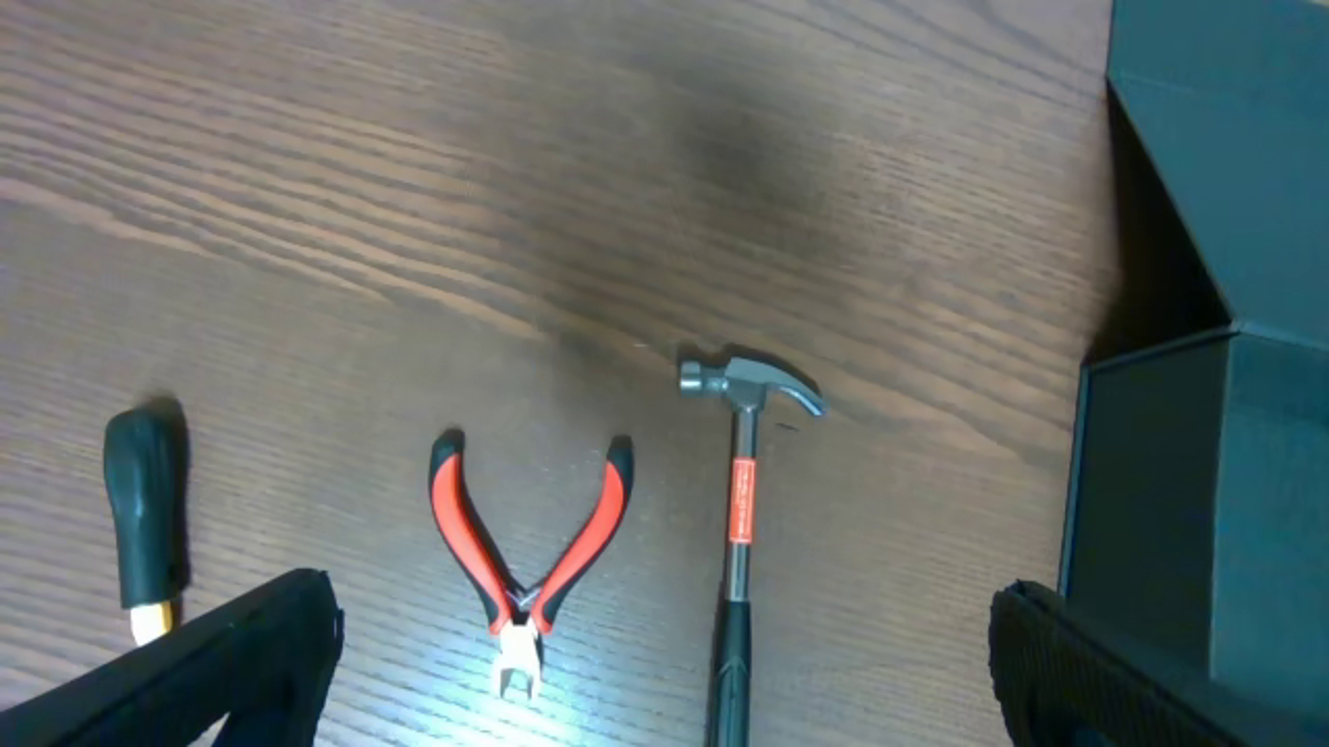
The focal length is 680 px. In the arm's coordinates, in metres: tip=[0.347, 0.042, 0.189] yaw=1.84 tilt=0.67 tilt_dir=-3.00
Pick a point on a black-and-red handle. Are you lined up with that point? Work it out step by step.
Black-and-red handle: pixel (592, 540)
Spot straight below the gripper: (618, 549)
Gap right in the image ≈ -0.010 m
Gap up in the image ≈ 0.004 m
Image right, in the arm's axes = (cos(yaw), sin(yaw)) = (cos(1.84), sin(1.84)) = (-0.266, 0.964)
Image up, in the arm's axes = (-sin(yaw), cos(yaw)) = (-0.964, -0.266)
Move = gap right · image right + gap up · image up = -0.010 · (-0.266, 0.964) + 0.004 · (-0.964, -0.266) = (-0.001, -0.011) m
New position = tip + move = (0.347, 0.042) + (-0.001, -0.011) = (0.346, 0.031) m
Length of the move = √((-0.001)² + (-0.011)²) = 0.011 m
Lined up (within 0.02 m)? 0.011 < 0.02, so yes
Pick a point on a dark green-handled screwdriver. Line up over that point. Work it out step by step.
Dark green-handled screwdriver: pixel (146, 453)
Spot straight below the gripper: (618, 549)
Gap right in the image ≈ -0.186 m
Gap up in the image ≈ 0.035 m
Image right, in the arm's axes = (cos(yaw), sin(yaw)) = (cos(1.84), sin(1.84)) = (-0.266, 0.964)
Image up, in the arm's axes = (-sin(yaw), cos(yaw)) = (-0.964, -0.266)
Move = gap right · image right + gap up · image up = -0.186 · (-0.266, 0.964) + 0.035 · (-0.964, -0.266) = (0.016, -0.189) m
New position = tip + move = (0.347, 0.042) + (0.016, -0.189) = (0.363, -0.147) m
Length of the move = √(0.016² + (-0.189)²) = 0.190 m
Lined up already (within 0.02 m)? 0.190 ≥ 0.02, so no
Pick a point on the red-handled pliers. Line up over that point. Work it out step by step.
Red-handled pliers: pixel (520, 609)
Spot straight below the gripper: (618, 549)
Gap right in the image ≈ -0.040 m
Gap up in the image ≈ -0.024 m
Image right, in the arm's axes = (cos(yaw), sin(yaw)) = (cos(1.84), sin(1.84)) = (-0.266, 0.964)
Image up, in the arm's axes = (-sin(yaw), cos(yaw)) = (-0.964, -0.266)
Move = gap right · image right + gap up · image up = -0.040 · (-0.266, 0.964) + (-0.024) · (-0.964, -0.266) = (0.034, -0.032) m
New position = tip + move = (0.347, 0.042) + (0.034, -0.032) = (0.381, 0.010) m
Length of the move = √(0.034² + (-0.032)²) = 0.047 m
Lined up already (within 0.02 m)? 0.047 ≥ 0.02, so no
